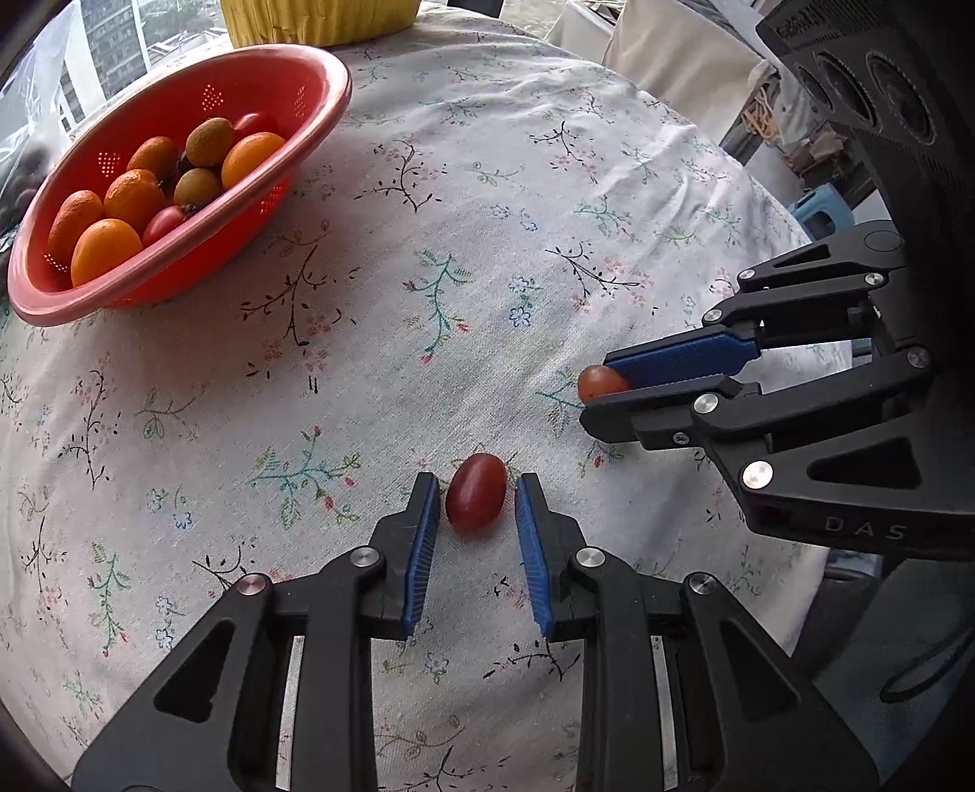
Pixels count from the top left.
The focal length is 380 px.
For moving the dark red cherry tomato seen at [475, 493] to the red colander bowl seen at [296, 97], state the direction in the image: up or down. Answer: Up.
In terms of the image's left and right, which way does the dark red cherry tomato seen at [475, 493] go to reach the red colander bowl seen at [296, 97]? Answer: Left.
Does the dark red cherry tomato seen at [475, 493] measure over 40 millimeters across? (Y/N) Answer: N.
